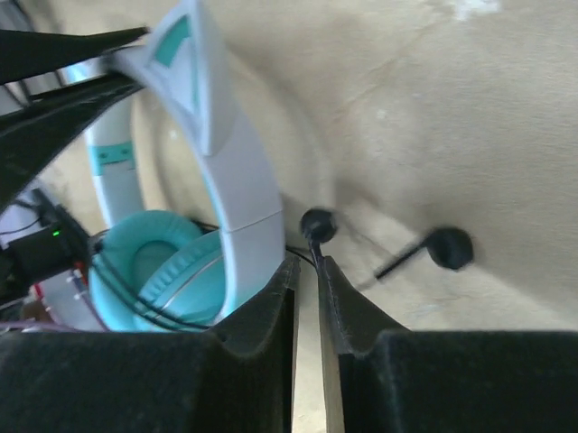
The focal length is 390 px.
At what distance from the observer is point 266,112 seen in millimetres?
192

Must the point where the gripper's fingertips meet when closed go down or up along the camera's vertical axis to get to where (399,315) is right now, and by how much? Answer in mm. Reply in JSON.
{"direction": "down", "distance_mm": 29}

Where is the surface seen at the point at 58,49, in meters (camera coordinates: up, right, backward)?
(0.063, -0.087, -0.153)

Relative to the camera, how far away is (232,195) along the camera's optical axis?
6.02 inches

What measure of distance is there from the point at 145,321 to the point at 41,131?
0.375 feet

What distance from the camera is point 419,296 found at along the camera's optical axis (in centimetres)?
16.9

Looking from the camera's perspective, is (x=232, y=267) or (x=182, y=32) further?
(x=232, y=267)

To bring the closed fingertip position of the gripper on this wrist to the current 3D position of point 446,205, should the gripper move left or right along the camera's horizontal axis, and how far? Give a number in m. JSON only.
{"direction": "right", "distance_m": 0.051}

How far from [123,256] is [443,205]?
19.1 cm

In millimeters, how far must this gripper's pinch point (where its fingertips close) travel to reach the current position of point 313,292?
81

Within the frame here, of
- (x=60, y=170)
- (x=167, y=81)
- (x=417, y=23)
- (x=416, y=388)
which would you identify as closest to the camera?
(x=416, y=388)

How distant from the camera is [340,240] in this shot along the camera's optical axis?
7.49 inches

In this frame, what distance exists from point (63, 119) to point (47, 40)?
0.094 feet

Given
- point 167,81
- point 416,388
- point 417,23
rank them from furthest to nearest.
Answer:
1. point 167,81
2. point 417,23
3. point 416,388

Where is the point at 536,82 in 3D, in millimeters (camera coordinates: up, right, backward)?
(39, 71, -108)

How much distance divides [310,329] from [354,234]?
8.6cm

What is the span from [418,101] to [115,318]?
20.8 cm

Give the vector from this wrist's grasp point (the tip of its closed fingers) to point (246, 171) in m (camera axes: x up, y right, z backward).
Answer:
(0.035, -0.024, -0.007)

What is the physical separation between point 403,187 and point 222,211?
2.80 inches

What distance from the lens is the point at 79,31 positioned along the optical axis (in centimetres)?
29.8

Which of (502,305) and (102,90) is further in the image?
(102,90)

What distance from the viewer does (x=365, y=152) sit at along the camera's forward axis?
0.16 metres

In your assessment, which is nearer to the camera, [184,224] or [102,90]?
[102,90]

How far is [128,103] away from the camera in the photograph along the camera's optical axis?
256 mm

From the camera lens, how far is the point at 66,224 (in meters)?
0.52

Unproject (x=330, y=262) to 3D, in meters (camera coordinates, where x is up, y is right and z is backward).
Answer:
(-0.016, 0.015, -0.134)

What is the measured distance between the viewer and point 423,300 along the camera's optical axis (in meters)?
0.17
